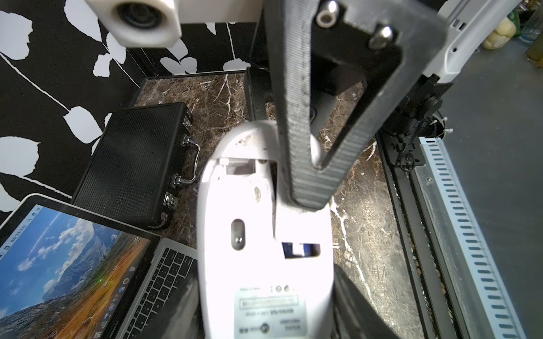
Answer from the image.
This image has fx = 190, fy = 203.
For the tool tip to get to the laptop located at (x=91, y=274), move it 28.0 centimetres left, 19.7 centimetres down and 13.5 centimetres forward.
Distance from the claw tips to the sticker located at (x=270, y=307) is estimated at 2.2 centimetres.
